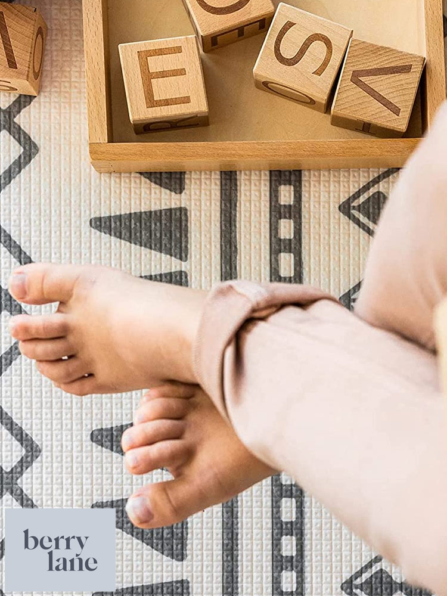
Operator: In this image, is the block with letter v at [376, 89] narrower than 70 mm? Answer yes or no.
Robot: Yes
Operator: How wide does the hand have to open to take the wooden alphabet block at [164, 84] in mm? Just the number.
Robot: 38
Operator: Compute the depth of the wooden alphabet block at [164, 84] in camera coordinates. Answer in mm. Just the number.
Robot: 504
